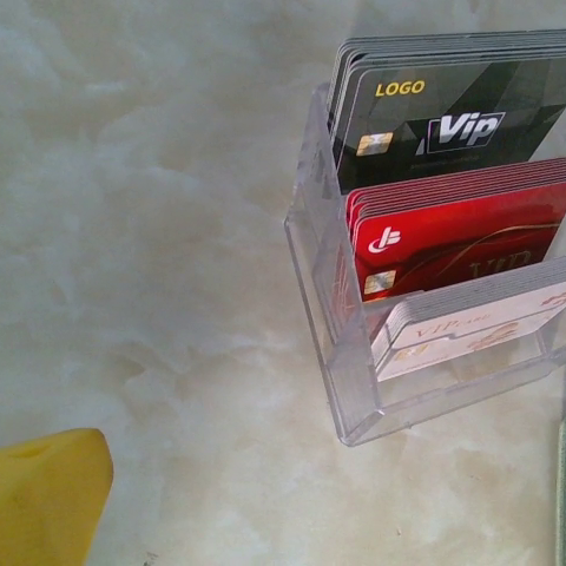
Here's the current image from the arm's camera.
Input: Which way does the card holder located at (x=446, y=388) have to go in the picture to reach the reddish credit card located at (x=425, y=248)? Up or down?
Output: up
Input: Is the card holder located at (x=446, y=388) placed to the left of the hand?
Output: no
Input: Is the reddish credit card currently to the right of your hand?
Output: yes
